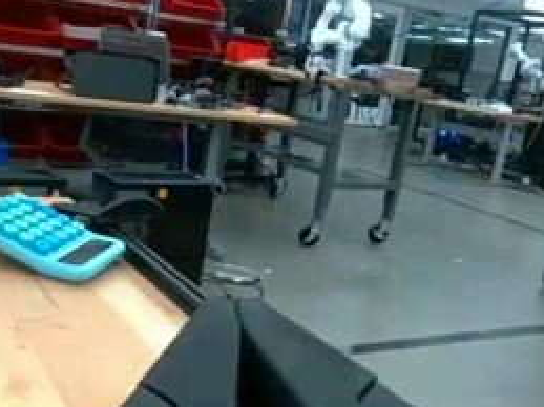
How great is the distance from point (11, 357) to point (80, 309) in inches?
4.43

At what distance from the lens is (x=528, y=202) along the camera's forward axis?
5861mm

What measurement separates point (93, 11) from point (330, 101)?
1389mm

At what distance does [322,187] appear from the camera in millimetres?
3907

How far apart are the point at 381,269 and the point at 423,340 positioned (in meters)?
0.842

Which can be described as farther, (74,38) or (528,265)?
(528,265)

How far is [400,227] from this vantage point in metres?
4.695

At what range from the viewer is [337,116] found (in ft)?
12.707

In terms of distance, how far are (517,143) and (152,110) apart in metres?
4.292

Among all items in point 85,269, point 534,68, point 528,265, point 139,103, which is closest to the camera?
point 85,269

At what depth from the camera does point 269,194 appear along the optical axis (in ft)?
15.804

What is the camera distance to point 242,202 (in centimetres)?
457.3

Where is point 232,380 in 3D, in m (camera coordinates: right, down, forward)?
(-0.005, 0.020, 0.078)

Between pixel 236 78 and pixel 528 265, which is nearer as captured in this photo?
pixel 236 78

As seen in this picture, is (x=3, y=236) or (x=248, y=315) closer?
(x=248, y=315)

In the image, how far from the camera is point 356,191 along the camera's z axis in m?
5.420

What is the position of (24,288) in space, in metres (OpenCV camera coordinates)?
(-0.235, 0.081, 0.618)

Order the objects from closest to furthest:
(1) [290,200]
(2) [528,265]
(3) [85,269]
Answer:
(3) [85,269] → (2) [528,265] → (1) [290,200]

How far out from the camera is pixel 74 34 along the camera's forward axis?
3.159m

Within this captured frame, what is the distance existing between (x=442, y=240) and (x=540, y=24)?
2.155 meters

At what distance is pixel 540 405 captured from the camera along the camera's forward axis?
99.41 inches

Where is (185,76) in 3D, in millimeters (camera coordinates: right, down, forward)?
(-490, -706, 3781)

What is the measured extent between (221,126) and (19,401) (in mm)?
2997
